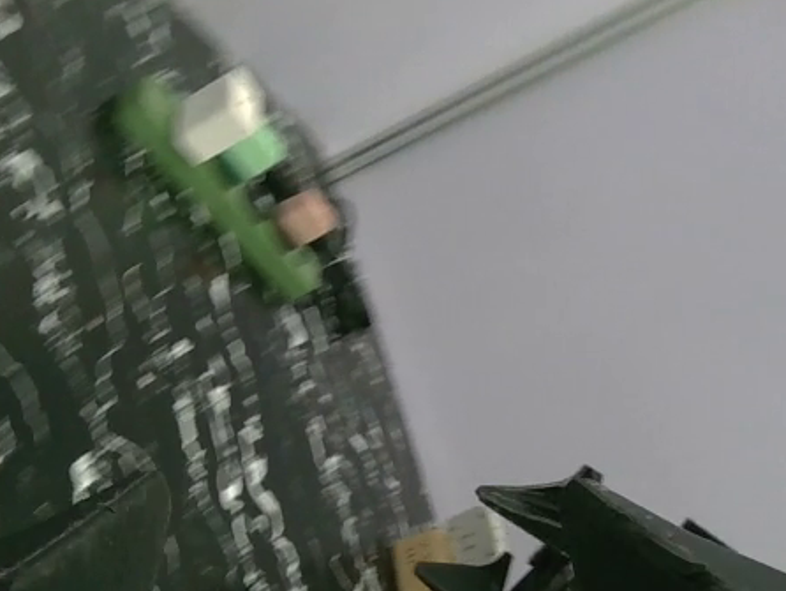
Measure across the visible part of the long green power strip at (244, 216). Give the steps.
Actual size ≈ 24.9 cm
Edge pixels: (129, 92), (313, 290)
Size in pixels = √((313 − 129)² + (290 − 92)²) = 270 px
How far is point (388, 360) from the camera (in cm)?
94.0
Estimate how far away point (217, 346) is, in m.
0.547
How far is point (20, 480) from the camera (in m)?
0.333
